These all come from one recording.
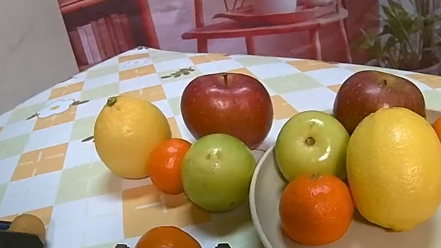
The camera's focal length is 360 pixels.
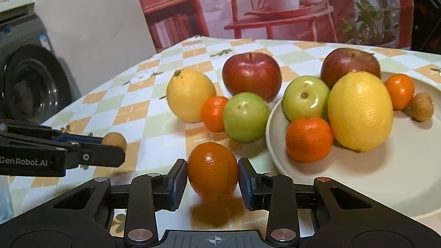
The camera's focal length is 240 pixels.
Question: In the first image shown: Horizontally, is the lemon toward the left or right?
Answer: right

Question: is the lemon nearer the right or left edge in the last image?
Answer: right

